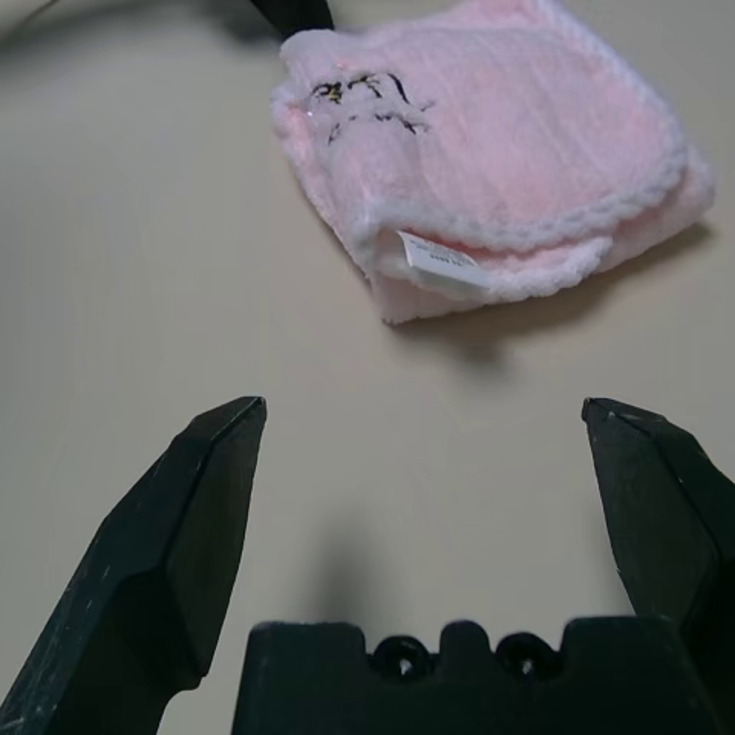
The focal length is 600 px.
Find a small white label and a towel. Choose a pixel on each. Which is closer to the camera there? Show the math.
Small white label: at (426, 256), depth ~ 17.3 cm
Towel: at (487, 160), depth ~ 20.0 cm
Depths: 17.3 < 20.0
Closer: small white label
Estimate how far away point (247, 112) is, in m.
0.285
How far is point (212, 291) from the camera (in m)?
0.212
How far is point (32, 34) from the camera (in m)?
0.347
